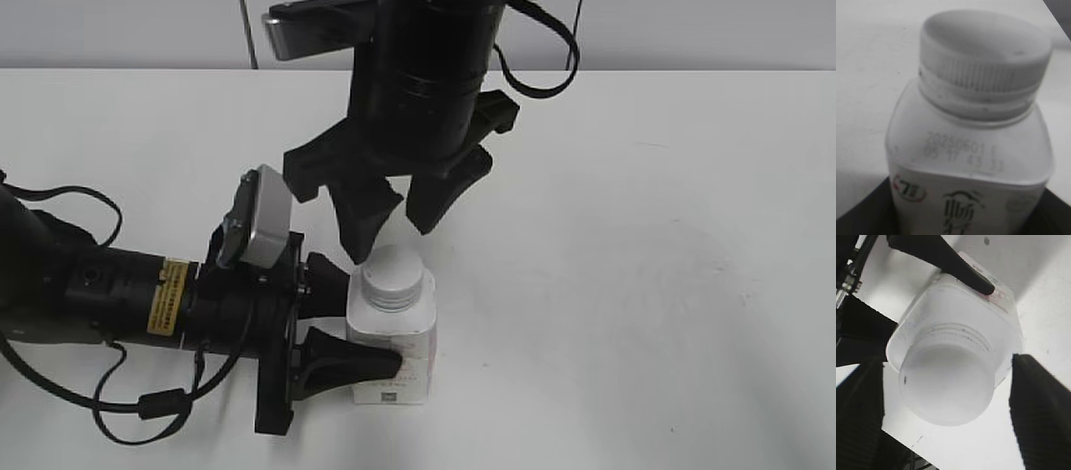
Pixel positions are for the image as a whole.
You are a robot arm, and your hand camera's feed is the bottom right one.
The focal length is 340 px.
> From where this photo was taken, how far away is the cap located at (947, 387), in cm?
Approx. 13.2 centimeters
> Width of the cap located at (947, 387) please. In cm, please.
Approx. 3.7 centimeters
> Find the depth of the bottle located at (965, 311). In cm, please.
Approx. 15.2 centimeters
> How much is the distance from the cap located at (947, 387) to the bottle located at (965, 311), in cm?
Approx. 3.6 centimeters
